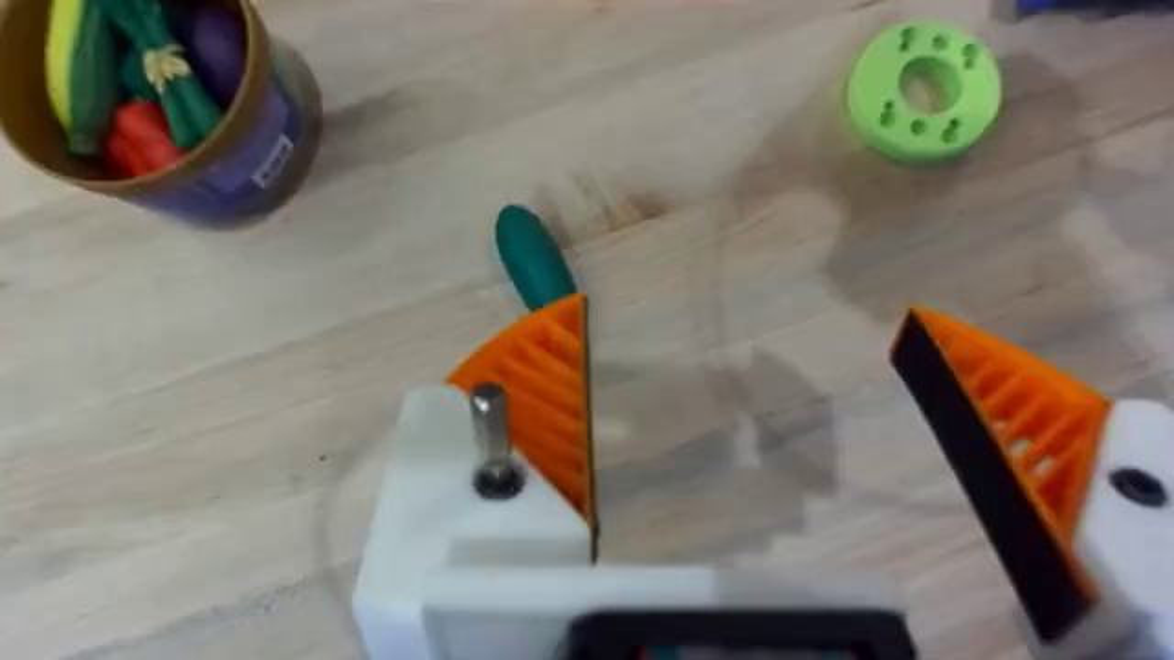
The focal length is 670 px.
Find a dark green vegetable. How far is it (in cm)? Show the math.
Location: (534, 255)
Edge pixels: (502, 266), (556, 242)
Size in the image = sqrt((556 - 502)^2 + (266 - 242)^2) = 59 px
Real size ≈ 3.6 cm
Depth = focal length * real size / size in the image = 670 * 3.6 / 59 = 40.9 cm
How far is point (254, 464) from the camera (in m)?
0.41
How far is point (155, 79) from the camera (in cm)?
36.9
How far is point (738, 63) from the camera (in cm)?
47.5
